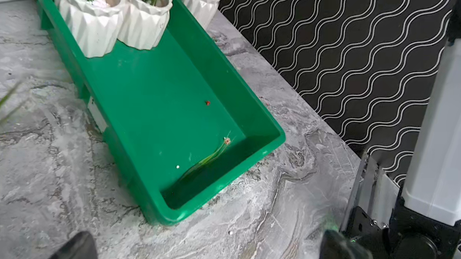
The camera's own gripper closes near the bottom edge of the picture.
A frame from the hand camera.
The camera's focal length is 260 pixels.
Q1. am I lined up on the red petal at x=207, y=103 to within 1.8 inches
A1. no

Q2. How far do the arm's fingertips sit from the loose sprig at x=205, y=161 in inches? Roughly is fine. Reply in plain English.
A2. About 11 inches from the loose sprig at x=205, y=161.

Q3. How far should I advance the hand so its fingertips are level with the red petal at x=207, y=103 in inches? Roughly is fine. Reply in plain English.
A3. 13 inches from the fingertips.

